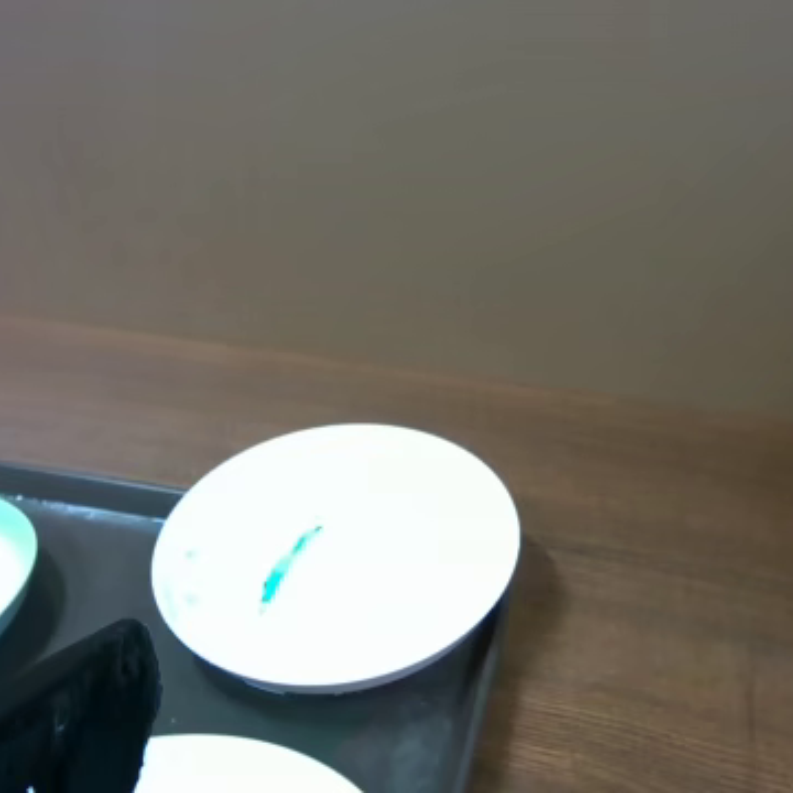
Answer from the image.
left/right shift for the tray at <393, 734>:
46 millimetres to the left.
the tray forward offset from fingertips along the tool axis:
139 millimetres.
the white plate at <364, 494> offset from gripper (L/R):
83 millimetres to the left.
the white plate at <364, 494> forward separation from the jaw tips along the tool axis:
284 millimetres.
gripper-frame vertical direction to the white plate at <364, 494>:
Down.
